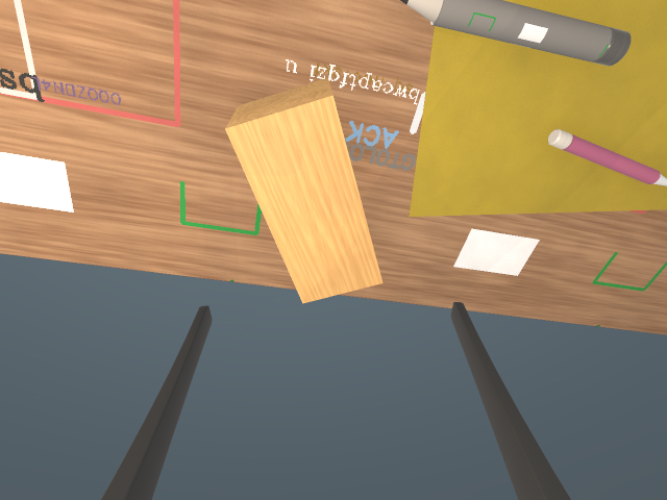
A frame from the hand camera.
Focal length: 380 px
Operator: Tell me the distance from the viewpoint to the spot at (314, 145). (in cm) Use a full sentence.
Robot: The spot at (314, 145) lies at roughly 18.7 centimeters from the camera.
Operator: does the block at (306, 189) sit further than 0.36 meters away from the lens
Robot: no
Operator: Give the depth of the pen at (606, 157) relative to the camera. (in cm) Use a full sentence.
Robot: In this image, the depth of the pen at (606, 157) is roughly 23.8 centimeters.
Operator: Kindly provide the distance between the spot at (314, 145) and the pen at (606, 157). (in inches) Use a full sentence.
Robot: The distance from the spot at (314, 145) to the pen at (606, 157) is 7.4 inches.
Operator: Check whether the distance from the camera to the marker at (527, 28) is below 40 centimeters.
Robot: yes
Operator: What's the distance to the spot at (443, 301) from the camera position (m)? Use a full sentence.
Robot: Measured from the camera, the spot at (443, 301) is 0.313 meters away.
